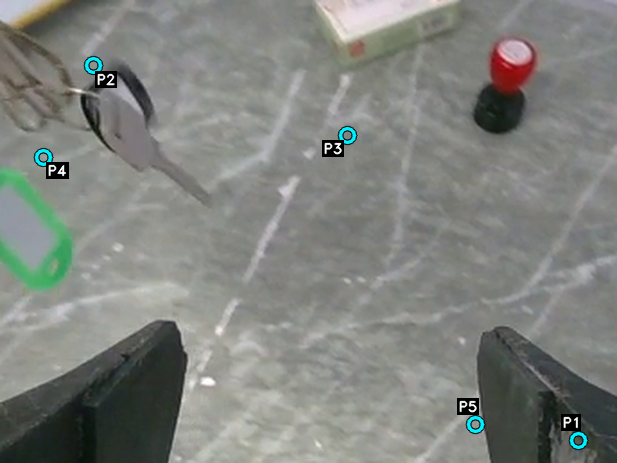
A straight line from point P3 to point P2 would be 23 centimetres long.
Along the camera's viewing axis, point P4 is 58 centimetres out.
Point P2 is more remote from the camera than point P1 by 55 centimetres.
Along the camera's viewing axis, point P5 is 46 centimetres out.
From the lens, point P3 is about 58 centimetres away.
